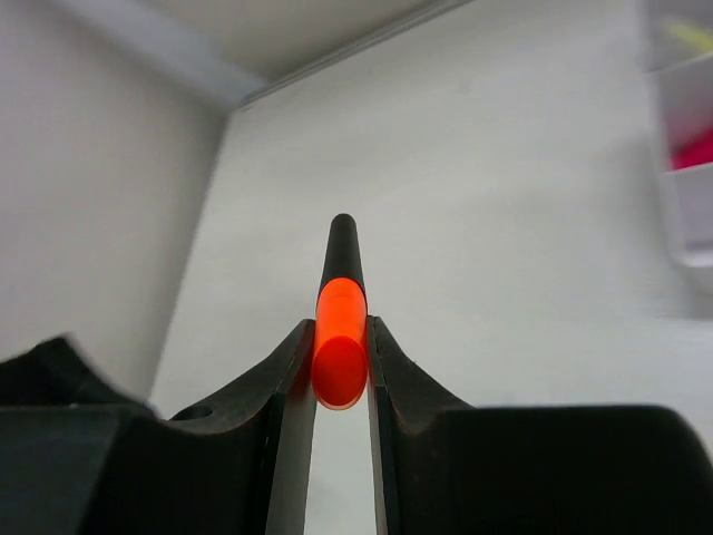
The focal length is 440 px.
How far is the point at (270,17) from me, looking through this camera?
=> The camera is 64 centimeters from the point at (270,17).
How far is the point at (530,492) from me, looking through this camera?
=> The camera is 3 centimeters from the point at (530,492).
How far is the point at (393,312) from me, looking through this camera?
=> The camera is 45 centimeters from the point at (393,312).
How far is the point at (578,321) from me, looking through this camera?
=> The camera is 33 centimeters from the point at (578,321).
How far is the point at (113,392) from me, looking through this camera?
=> The camera is 29 centimeters from the point at (113,392).
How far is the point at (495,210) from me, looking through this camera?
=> The camera is 41 centimeters from the point at (495,210).
